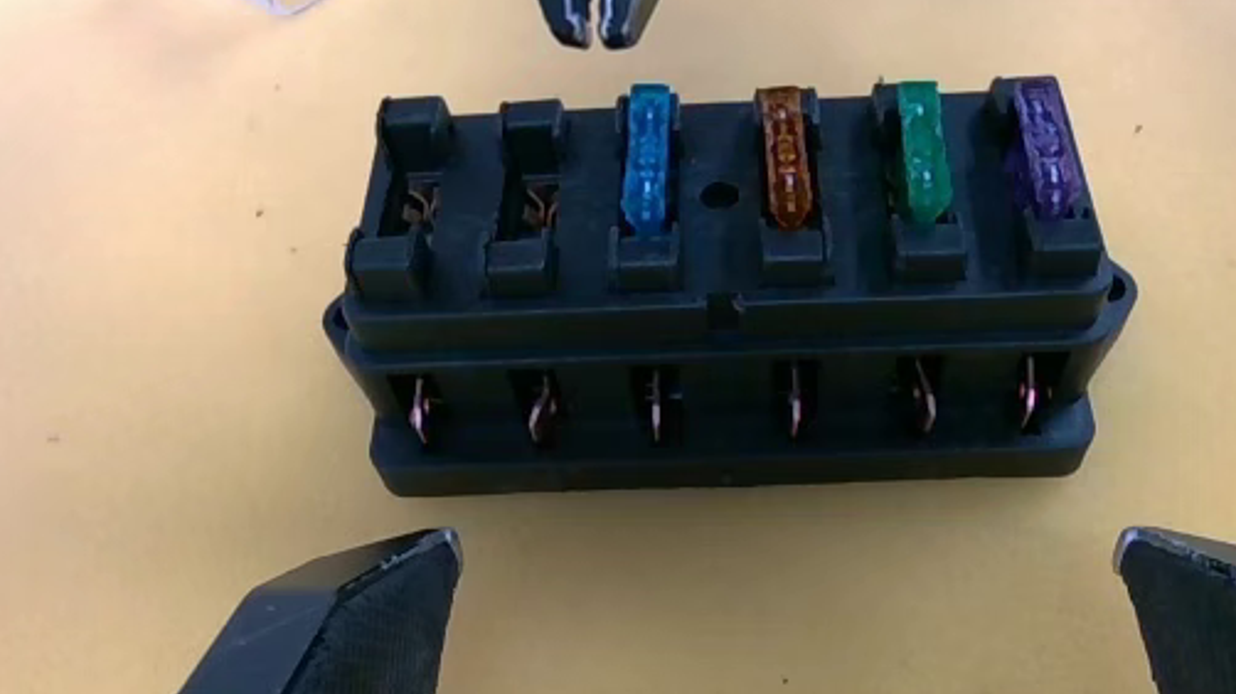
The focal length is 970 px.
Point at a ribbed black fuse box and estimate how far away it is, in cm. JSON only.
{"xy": [789, 284], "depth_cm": 11.1}
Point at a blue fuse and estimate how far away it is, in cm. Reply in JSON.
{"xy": [646, 168], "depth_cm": 11.4}
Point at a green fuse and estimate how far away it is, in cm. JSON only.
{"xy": [927, 173], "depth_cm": 11.1}
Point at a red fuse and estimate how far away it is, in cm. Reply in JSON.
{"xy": [789, 185], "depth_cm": 11.2}
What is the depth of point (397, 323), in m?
0.113
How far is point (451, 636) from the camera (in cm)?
12.1
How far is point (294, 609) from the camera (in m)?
0.073
